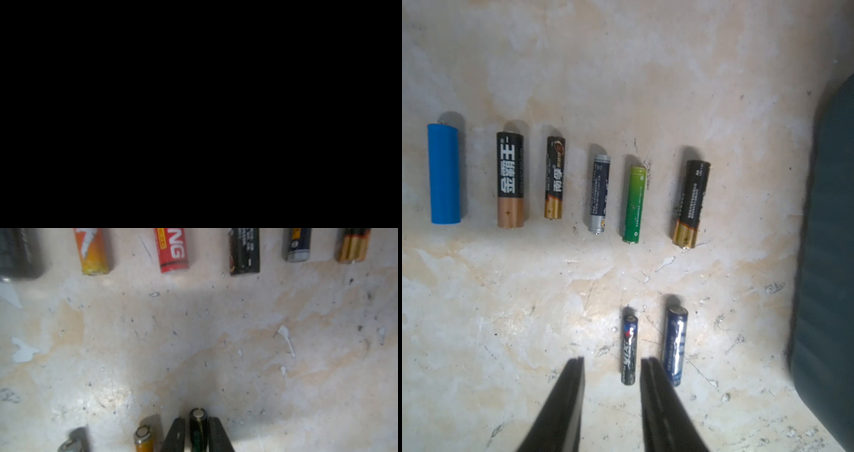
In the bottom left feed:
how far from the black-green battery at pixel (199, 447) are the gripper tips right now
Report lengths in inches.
roughly 0.3 in
